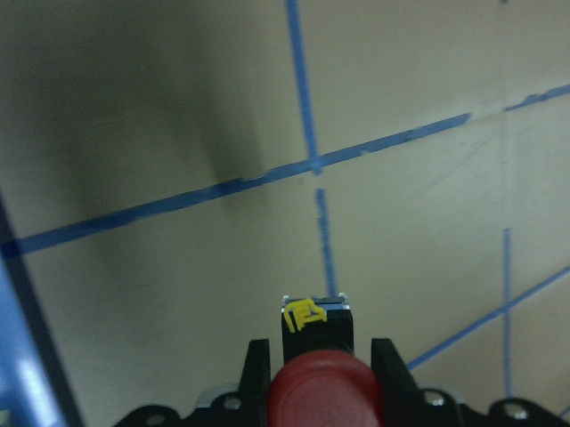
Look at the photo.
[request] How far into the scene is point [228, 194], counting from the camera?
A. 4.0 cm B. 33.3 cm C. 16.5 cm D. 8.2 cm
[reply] B
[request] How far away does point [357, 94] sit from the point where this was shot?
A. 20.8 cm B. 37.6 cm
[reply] B
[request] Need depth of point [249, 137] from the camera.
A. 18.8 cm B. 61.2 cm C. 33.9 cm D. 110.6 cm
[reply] C
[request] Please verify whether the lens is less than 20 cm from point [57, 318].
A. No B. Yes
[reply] A
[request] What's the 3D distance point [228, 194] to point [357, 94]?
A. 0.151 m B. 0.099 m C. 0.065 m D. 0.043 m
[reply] A
